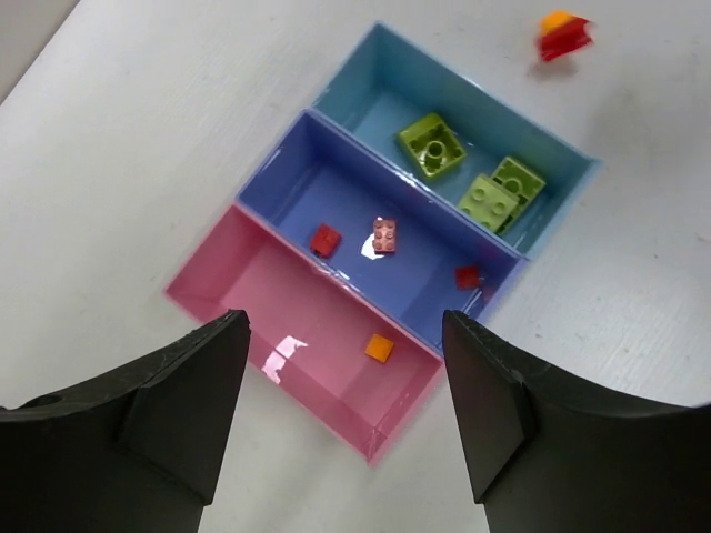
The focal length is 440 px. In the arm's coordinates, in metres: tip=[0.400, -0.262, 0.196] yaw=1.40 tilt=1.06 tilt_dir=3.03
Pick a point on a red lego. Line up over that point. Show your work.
Red lego: pixel (327, 239)
Spot straight below the gripper: (376, 334)
Gap right in the image ~ -0.035 m
Gap up in the image ~ 0.068 m
Image right, in the arm's axes = (cos(yaw), sin(yaw)) = (cos(1.40), sin(1.40)) = (0.170, 0.985)
Image up, in the arm's axes = (-sin(yaw), cos(yaw)) = (-0.985, 0.170)
Move = gap right * image right + gap up * image up = -0.035 * (0.170, 0.985) + 0.068 * (-0.985, 0.170) = (-0.073, -0.023) m
Target = tip + move = (0.400, -0.262) + (-0.073, -0.023) = (0.327, -0.285) m
Distance to move = sqrt((-0.073)**2 + (-0.023)**2) = 0.077 m
Lined up before moving (within 0.02 m)? 0.077 >= 0.02, so no
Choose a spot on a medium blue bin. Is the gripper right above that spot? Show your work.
Medium blue bin: pixel (389, 83)
Spot straight below the gripper: (376, 334)
Gap right in the image ~ 0.013 m
Gap up in the image ~ 0.189 m
Image right, in the arm's axes = (cos(yaw), sin(yaw)) = (cos(1.40), sin(1.40)) = (0.170, 0.985)
Image up, in the arm's axes = (-sin(yaw), cos(yaw)) = (-0.985, 0.170)
Move = gap right * image right + gap up * image up = 0.013 * (0.170, 0.985) + 0.189 * (-0.985, 0.170) = (-0.184, 0.045) m
Target = tip + move = (0.400, -0.262) + (-0.184, 0.045) = (0.216, -0.217) m
Distance to move = sqrt((-0.184)**2 + 0.045**2) = 0.189 m
Lined up (within 0.02 m)? 0.189 >= 0.02, so no
